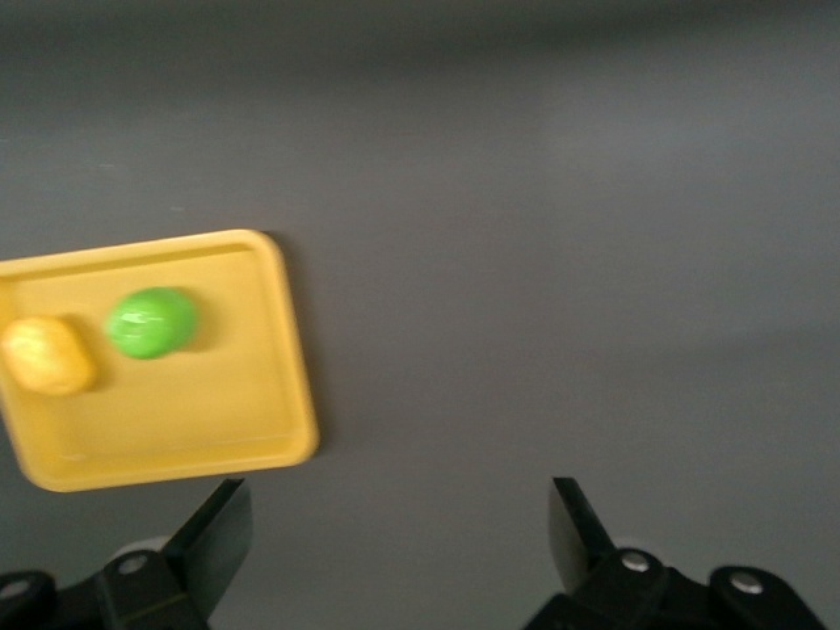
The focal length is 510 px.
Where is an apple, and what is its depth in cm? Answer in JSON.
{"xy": [150, 322], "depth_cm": 49.2}
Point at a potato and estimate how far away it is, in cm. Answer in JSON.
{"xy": [47, 355], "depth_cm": 51.5}
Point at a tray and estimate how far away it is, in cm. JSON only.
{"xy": [248, 419], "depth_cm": 58.0}
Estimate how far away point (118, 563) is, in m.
0.11
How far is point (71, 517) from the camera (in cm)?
61.4
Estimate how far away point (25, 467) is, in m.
0.60
